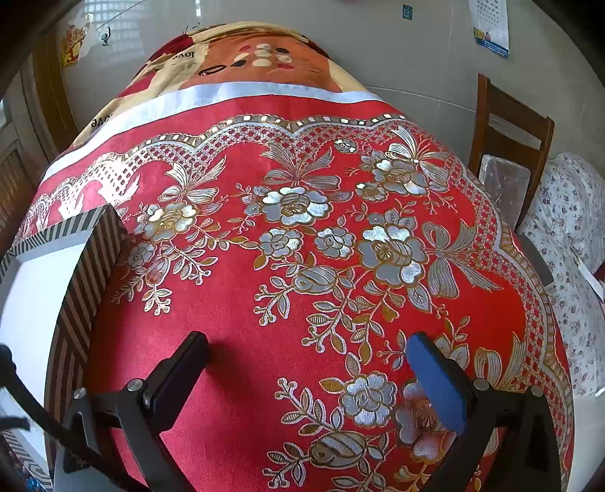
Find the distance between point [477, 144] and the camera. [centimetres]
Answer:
45.1
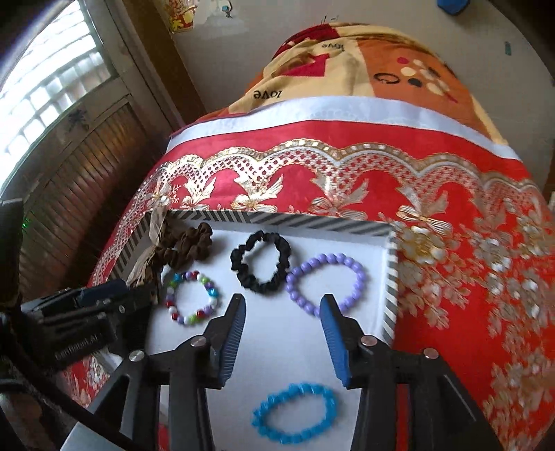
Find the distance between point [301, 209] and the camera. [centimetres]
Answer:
25.2
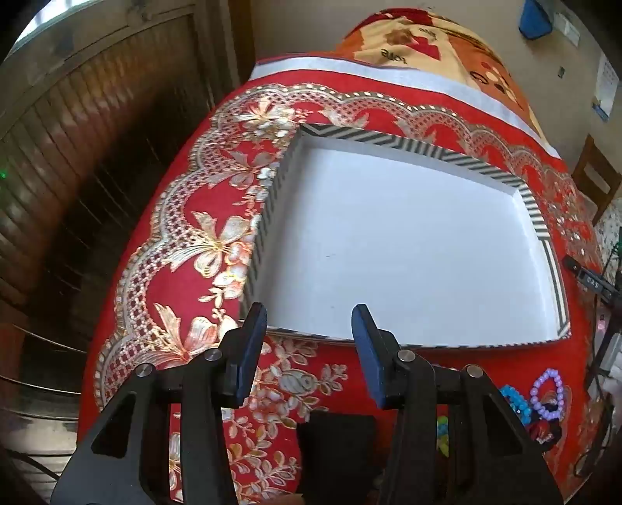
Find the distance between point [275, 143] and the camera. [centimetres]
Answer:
28.4
